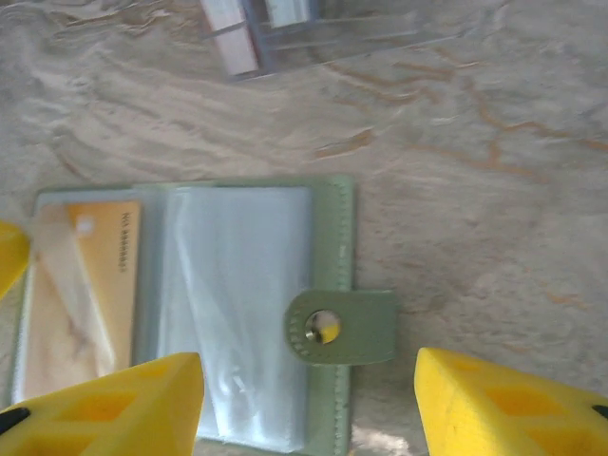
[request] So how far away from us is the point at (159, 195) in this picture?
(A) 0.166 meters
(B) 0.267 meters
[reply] A
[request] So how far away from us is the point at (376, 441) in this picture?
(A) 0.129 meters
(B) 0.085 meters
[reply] A
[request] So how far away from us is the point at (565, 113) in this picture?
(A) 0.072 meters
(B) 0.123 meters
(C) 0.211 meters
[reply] B
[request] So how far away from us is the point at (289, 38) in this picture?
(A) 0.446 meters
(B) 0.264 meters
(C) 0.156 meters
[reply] C
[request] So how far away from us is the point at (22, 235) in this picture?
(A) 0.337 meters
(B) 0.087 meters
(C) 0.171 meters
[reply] C
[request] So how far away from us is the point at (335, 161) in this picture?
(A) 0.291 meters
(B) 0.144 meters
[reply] B
